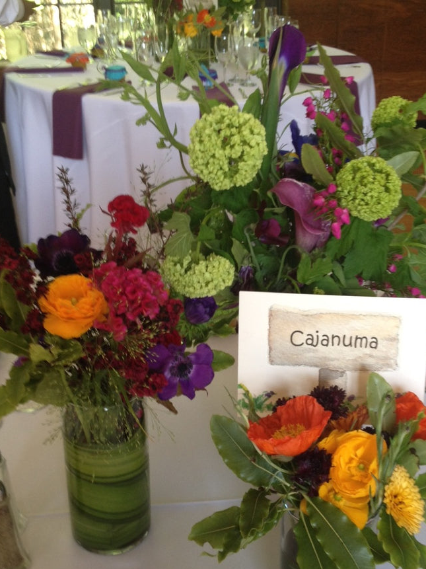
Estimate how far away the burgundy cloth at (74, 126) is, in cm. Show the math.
Opposite edges: (78, 86), (65, 158)
Real size ≈ 25.0 cm
Size in pixels = sqrt((78 - 65)^2 + (158 - 86)^2) = 73 px
Focal length ≈ 680 px
Depth = focal length * real size / size in pixels = 680 * 25.0 / 73 = 232.9 cm
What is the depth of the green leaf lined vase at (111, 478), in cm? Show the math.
Opposite edges: (103, 406), (113, 554)
Real size ≈ 14.6 cm
Size in pixels = sqrt((113 - 103)^2 + (554 - 406)^2) = 148 px
Depth = focal length * real size / size in pixels = 680 * 14.6 / 148 = 67.1 cm
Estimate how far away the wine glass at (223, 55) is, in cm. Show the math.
Opposite edges: (221, 35), (228, 83)
Real size ≈ 18.7 cm
Size in pixels = sqrt((228 - 221)^2 + (83 - 35)^2) = 49 px
Depth = focal length * real size / size in pixels = 680 * 18.7 / 49 = 259.5 cm
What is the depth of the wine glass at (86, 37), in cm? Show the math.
Opposite edges: (90, 25), (90, 54)
Real size ≈ 12.1 cm
Size in pixels = 54 - 25 = 29 px
Depth = focal length * real size / size in pixels = 680 * 12.1 / 29 = 283.7 cm
